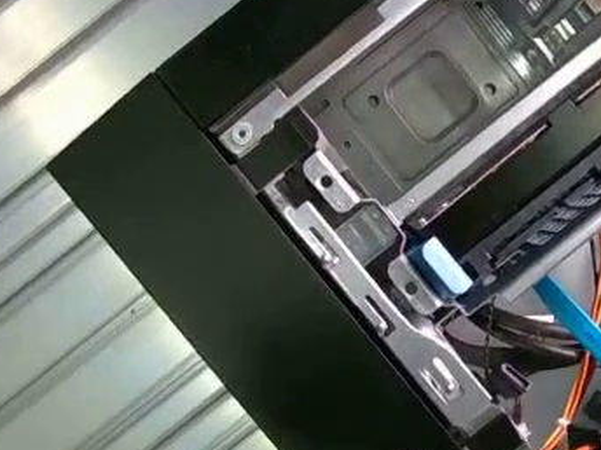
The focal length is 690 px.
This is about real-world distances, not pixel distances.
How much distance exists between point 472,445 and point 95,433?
0.248m

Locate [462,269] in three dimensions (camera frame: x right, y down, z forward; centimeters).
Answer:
(4.3, 1.2, 18.1)

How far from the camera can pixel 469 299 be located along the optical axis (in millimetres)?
198

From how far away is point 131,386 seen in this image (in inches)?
14.39

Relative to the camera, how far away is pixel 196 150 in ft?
0.576

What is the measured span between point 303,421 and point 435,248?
2.20 inches

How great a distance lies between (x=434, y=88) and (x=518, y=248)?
16.8 cm

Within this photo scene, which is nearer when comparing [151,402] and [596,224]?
[596,224]

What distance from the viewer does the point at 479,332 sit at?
28.4 cm

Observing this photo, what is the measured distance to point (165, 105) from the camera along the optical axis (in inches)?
6.91

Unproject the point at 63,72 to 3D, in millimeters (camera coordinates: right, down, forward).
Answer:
(-118, -77, 365)

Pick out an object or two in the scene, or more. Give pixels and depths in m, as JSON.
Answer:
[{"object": "disk", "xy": [570, 211], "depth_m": 0.190}]

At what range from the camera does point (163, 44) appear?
0.360 metres

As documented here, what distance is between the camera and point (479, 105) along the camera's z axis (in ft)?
1.106

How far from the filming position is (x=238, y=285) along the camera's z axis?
176 mm

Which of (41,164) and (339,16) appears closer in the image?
(339,16)

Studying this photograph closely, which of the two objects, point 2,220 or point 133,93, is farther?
point 2,220

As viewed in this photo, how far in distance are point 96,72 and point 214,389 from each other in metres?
0.172
